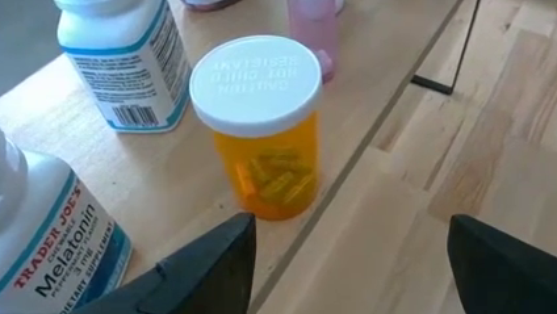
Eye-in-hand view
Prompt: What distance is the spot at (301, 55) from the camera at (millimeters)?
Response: 151 mm

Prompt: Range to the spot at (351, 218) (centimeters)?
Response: 35.0 cm

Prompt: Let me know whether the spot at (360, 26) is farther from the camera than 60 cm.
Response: No

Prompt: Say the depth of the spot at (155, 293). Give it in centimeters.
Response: 6.7 cm

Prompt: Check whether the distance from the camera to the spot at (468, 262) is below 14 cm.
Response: Yes

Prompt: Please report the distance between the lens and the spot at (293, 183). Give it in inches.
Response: 6.8 in

